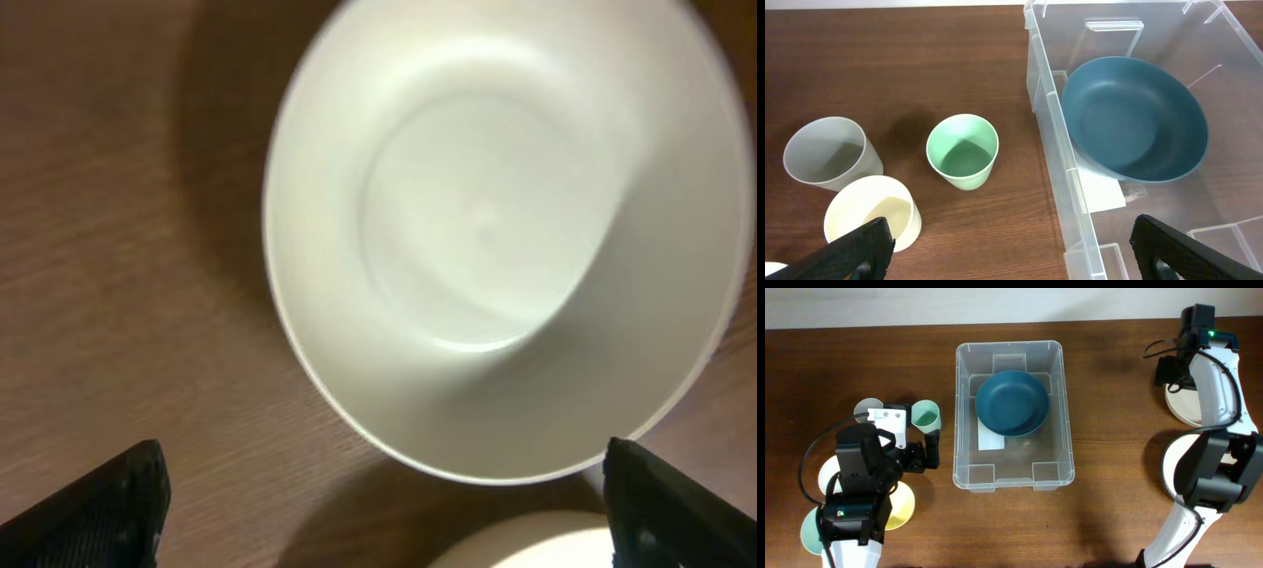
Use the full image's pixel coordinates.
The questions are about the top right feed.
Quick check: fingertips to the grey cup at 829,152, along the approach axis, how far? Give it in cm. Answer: Around 19.5 centimetres
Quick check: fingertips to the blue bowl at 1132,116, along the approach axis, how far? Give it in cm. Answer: Around 31.2 centimetres
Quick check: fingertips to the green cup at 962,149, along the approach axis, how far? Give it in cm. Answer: Around 23.1 centimetres
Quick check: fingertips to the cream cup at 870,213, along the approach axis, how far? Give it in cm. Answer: Around 15.3 centimetres
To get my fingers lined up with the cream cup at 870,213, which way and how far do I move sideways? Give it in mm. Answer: 166 millimetres left
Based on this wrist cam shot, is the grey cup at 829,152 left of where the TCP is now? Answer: Yes
